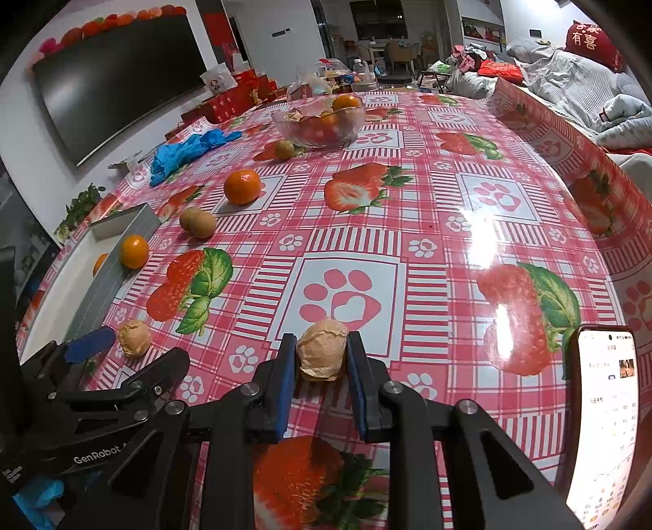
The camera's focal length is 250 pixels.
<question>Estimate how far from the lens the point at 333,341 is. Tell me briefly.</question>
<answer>Close to 110 mm.</answer>
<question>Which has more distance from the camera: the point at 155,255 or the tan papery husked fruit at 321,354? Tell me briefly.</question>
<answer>The farther one is the point at 155,255.</answer>
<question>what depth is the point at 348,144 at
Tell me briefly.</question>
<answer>The camera is 287 mm from the point at 348,144.</answer>
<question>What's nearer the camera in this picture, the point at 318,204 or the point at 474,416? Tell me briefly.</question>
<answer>The point at 474,416 sits closer.</answer>
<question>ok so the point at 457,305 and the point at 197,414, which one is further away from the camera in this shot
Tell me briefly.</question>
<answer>The point at 457,305, I'd say.</answer>
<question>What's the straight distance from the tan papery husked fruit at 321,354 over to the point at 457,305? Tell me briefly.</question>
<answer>Somewhere around 82 mm.</answer>
